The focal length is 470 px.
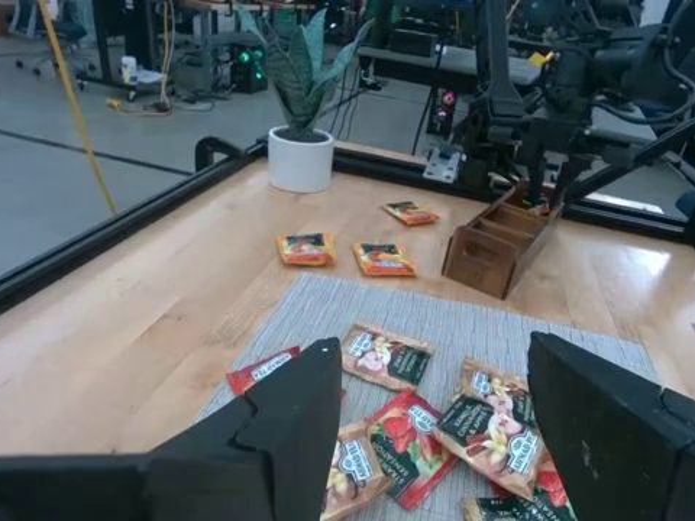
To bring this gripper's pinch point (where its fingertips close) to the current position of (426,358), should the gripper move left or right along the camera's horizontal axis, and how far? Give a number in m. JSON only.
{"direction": "right", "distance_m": 0.045}

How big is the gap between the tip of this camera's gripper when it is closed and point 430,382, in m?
0.281

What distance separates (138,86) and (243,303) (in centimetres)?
393.8

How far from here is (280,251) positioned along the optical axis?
52.7cm

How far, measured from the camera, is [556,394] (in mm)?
86

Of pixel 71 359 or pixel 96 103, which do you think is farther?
pixel 96 103

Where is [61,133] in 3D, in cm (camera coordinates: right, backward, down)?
(-191.3, -331.6, -85.1)

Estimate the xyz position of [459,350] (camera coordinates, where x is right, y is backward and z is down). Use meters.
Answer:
(0.101, -0.411, 0.081)

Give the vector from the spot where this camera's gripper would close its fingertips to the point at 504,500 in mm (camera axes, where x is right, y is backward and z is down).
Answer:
(76, -168, 126)

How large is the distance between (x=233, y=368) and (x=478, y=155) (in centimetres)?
52.6

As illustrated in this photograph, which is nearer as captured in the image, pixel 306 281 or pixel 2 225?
pixel 306 281

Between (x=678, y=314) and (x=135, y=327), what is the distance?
0.558 m

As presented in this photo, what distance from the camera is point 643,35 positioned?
455 mm

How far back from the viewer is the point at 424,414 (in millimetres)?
325

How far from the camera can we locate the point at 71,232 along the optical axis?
217.6 cm

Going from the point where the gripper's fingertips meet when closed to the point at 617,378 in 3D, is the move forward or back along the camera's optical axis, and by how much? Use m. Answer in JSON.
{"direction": "back", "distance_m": 0.033}

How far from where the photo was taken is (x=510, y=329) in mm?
445

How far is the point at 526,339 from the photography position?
43.4 centimetres

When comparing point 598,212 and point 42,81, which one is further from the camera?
point 42,81

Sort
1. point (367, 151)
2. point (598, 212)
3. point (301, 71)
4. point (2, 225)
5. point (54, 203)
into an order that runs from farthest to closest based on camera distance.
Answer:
point (54, 203) > point (2, 225) > point (367, 151) > point (598, 212) > point (301, 71)

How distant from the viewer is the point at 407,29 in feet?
3.929

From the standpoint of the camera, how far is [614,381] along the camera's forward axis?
73 mm

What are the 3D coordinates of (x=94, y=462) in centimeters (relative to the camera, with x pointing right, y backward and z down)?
(-1.9, -3.7, 1.5)

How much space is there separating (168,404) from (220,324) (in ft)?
0.304

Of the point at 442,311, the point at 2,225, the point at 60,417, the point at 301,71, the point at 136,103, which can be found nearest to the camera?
the point at 60,417

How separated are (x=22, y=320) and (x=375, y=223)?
0.388m

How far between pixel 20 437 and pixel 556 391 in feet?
1.098
